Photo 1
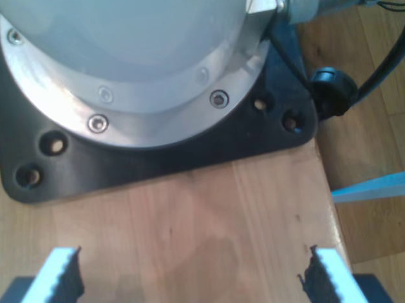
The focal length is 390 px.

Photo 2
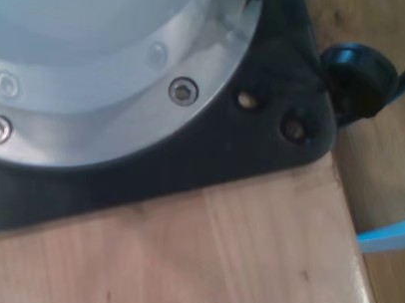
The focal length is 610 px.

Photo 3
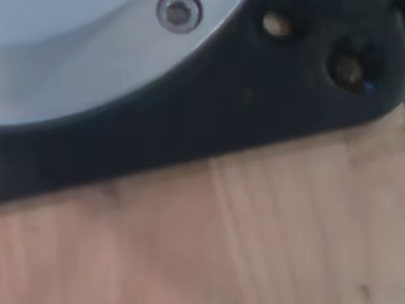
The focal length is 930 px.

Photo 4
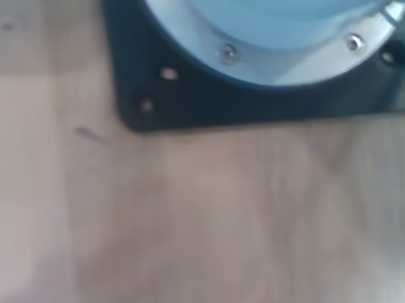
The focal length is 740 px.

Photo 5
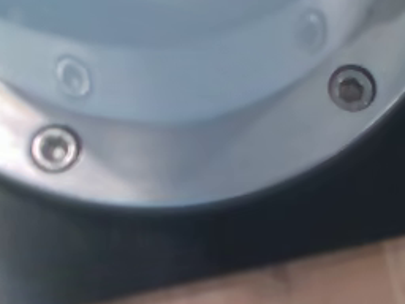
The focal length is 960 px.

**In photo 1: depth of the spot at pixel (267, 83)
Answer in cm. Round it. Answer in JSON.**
{"answer_cm": 17}

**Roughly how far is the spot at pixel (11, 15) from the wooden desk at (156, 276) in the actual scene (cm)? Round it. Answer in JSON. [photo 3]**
{"answer_cm": 8}

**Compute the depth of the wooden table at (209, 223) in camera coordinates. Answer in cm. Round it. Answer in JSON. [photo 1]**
{"answer_cm": 18}

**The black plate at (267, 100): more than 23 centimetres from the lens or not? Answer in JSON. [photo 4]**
{"answer": true}

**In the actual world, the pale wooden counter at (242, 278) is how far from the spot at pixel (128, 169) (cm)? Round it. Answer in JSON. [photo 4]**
{"answer_cm": 7}

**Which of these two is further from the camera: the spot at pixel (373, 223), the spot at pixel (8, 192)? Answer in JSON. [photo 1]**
{"answer": "spot at pixel (373, 223)"}

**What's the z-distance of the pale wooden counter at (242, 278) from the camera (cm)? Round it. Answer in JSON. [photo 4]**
{"answer_cm": 31}

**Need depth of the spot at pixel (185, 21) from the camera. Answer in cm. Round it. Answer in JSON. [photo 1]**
{"answer_cm": 8}

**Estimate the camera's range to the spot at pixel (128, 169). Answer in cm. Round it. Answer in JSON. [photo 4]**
{"answer_cm": 31}

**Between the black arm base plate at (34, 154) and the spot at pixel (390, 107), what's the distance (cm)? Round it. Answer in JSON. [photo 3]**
{"answer_cm": 7}

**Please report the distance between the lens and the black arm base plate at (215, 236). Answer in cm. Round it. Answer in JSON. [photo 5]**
{"answer_cm": 17}

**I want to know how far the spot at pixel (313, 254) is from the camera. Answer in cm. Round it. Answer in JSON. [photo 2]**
{"answer_cm": 19}

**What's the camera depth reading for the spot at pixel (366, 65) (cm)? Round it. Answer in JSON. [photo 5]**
{"answer_cm": 16}

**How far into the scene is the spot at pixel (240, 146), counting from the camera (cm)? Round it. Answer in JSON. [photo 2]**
{"answer_cm": 19}

